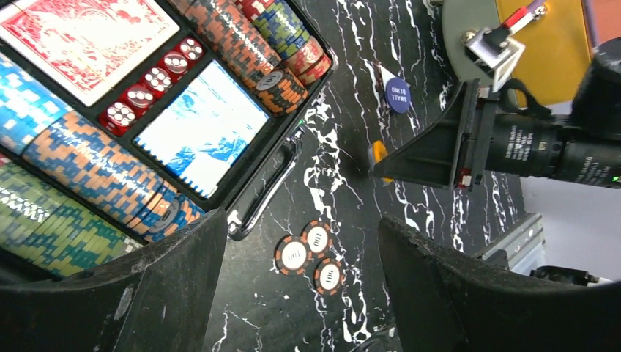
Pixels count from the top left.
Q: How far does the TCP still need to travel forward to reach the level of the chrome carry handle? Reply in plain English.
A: The forward offset of the chrome carry handle from the gripper's fingertips along the tool axis is 6.5 cm.
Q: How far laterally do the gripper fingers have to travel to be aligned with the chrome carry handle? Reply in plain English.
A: Compared with the fingertips, the chrome carry handle sits off to the side by 5.4 cm to the left.
